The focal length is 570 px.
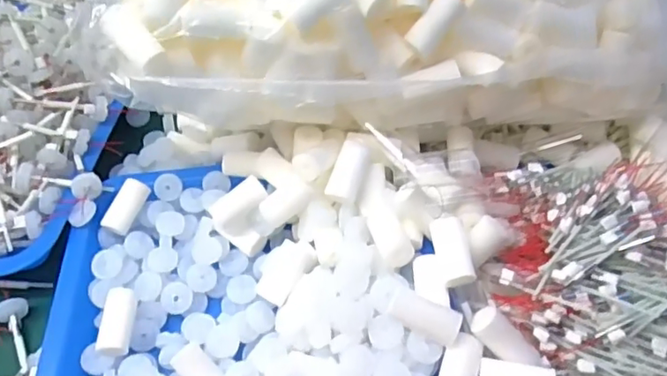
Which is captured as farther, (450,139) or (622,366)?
(450,139)

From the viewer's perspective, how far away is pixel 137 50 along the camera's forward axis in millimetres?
336

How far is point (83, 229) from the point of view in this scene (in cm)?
42.1

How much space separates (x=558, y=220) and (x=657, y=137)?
4.67 inches

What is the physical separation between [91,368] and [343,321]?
168 millimetres

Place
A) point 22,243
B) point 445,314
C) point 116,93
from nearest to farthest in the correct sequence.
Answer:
point 445,314
point 116,93
point 22,243

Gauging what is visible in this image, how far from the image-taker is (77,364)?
14.40 inches

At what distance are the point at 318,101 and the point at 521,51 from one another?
137 mm

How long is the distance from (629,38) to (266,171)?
0.833 ft

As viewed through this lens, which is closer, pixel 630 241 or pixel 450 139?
pixel 630 241

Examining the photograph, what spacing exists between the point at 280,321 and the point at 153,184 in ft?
0.514

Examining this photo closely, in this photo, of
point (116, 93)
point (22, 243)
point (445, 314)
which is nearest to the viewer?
point (445, 314)

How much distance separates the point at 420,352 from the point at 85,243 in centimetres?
25.3

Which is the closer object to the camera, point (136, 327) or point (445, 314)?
point (445, 314)

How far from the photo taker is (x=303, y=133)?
40.6 cm

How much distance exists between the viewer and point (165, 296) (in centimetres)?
39.5

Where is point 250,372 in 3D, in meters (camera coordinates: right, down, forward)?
(-0.051, 0.112, 0.349)

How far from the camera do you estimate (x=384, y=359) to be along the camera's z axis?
0.332m

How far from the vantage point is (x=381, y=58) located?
371 millimetres

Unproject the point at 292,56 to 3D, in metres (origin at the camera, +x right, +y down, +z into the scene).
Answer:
(-0.025, -0.079, 0.344)

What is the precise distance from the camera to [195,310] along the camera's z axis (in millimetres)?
400

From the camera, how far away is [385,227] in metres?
0.375

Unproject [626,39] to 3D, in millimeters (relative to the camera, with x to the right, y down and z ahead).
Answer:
(188, -95, 367)
